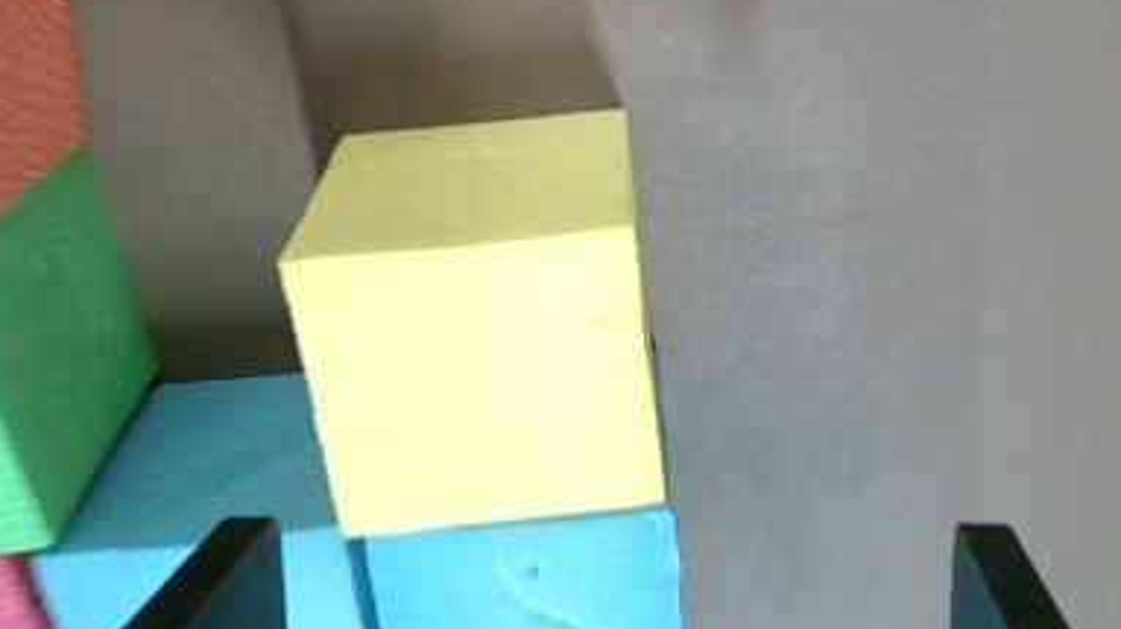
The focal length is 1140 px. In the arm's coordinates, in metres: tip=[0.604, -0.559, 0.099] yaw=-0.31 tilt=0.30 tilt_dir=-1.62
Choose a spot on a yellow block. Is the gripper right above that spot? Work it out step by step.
Yellow block: at (481, 314)
Spot straight below the gripper: (611, 442)
Error right in the image: about -0.020 m
Error up in the image: about 0.027 m
Image right, in the arm's axes = (cos(yaw), sin(yaw)) = (cos(-0.31), sin(-0.31)) = (0.952, -0.305)
Image up, in the arm's axes = (-sin(yaw), cos(yaw)) = (0.305, 0.952)
Move = error right * image right + error up * image up = -0.020 * (0.952, -0.305) + 0.027 * (0.305, 0.952) = (-0.011, 0.032) m
Target = tip + move = (0.604, -0.559) + (-0.011, 0.032) = (0.593, -0.527) m
Distance to move = sqrt((-0.011)^2 + 0.032^2) = 0.034 m
Lined up (within 0.02 m)? 0.034 >= 0.02, so no
